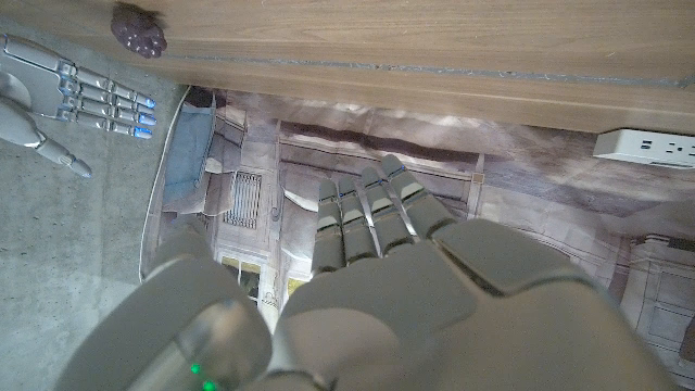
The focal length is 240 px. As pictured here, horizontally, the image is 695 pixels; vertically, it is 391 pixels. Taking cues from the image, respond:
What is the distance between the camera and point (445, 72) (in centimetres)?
38.4

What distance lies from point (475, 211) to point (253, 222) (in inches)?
28.08

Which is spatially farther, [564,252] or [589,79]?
[564,252]

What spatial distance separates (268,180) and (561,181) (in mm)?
811

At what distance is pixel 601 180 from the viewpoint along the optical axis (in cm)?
52.3

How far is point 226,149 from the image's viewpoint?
2.966 ft

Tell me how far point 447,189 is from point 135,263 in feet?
3.888

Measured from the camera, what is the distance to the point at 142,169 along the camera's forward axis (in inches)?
36.38

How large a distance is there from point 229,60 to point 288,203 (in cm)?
37.4

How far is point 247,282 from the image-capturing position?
911 mm

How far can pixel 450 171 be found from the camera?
0.645 metres

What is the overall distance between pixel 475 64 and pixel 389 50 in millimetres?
122

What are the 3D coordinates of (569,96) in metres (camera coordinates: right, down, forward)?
(0.352, -0.149, 0.376)

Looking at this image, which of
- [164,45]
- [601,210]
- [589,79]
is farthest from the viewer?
[601,210]

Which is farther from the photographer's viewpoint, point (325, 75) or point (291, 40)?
point (325, 75)

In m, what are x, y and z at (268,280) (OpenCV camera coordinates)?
(-0.265, 0.264, 0.878)

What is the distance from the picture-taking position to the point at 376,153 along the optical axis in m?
0.674

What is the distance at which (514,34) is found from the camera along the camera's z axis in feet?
0.860

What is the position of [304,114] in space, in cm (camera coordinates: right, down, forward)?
(-11.6, -24.4, 74.7)

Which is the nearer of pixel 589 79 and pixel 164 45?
pixel 589 79

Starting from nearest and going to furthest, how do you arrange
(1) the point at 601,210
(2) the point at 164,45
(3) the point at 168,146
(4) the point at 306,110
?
(2) the point at 164,45, (1) the point at 601,210, (4) the point at 306,110, (3) the point at 168,146

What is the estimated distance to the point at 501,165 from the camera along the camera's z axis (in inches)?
23.74

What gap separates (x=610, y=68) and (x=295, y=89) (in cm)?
60.6
